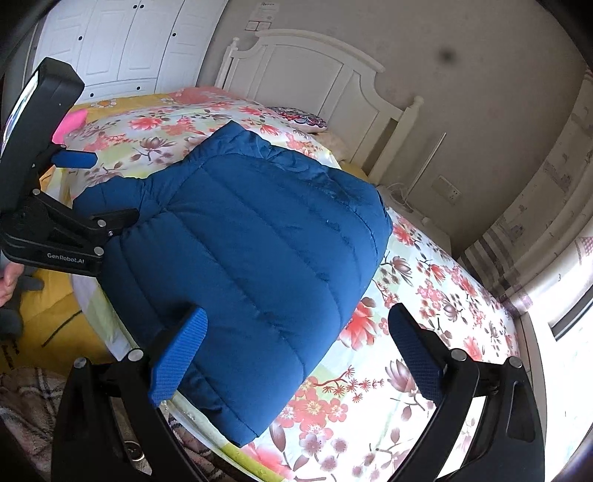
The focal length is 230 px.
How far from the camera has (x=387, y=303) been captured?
1.012ft

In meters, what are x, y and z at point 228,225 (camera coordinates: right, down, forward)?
(-0.049, -0.015, 0.158)

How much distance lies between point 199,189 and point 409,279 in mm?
362

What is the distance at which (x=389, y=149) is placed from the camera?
1087mm

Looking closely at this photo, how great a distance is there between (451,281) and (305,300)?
454mm

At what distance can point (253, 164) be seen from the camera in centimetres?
22.1

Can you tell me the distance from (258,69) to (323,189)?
1.591m

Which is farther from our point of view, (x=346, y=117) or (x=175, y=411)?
(x=346, y=117)

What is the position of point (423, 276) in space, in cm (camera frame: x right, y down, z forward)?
(24.7, 6.0, 40.2)

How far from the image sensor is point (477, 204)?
953 millimetres

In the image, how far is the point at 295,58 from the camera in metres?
1.096

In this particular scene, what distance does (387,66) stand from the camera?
893mm

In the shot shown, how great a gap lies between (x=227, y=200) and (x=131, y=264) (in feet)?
0.292

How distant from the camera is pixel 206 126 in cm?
40.2

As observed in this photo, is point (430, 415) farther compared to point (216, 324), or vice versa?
point (430, 415)

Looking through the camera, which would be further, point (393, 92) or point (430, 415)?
point (393, 92)

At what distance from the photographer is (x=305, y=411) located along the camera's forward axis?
167mm
